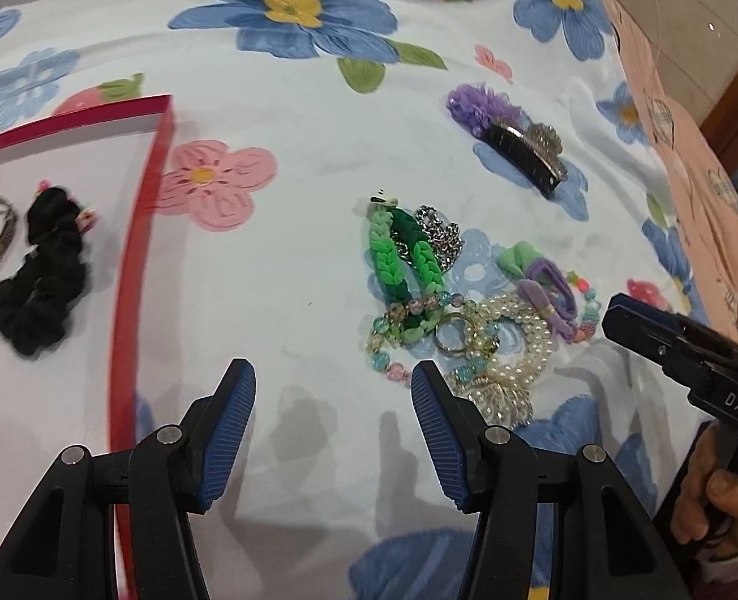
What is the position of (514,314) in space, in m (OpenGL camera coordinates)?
(0.090, -0.010, -0.203)

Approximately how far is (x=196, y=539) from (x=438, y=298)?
163 millimetres

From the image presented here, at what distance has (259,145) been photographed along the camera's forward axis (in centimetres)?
20.8

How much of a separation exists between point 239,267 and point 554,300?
188 millimetres

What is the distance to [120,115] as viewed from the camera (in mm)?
175

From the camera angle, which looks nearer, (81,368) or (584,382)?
(81,368)

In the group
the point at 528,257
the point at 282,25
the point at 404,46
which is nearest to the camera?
the point at 528,257

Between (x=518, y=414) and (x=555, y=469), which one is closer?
(x=555, y=469)

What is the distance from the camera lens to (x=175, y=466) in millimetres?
66

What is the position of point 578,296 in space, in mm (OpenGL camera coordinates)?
(164, 1, -236)

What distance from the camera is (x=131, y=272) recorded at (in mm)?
130

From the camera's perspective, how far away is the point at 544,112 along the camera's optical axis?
43.4cm

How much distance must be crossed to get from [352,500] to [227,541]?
55 mm

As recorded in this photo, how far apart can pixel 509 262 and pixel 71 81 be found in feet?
1.314

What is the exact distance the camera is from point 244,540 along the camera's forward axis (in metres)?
0.109

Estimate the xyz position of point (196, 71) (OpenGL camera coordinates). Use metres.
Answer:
(-0.140, 0.191, -0.219)

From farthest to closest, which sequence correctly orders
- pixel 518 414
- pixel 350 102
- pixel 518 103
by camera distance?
pixel 518 103, pixel 350 102, pixel 518 414

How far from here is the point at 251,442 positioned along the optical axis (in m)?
0.131

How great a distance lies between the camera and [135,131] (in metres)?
0.188

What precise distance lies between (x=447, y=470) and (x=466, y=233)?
18.0cm

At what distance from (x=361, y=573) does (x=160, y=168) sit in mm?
231

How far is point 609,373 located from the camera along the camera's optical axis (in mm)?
194

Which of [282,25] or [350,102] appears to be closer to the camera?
[350,102]
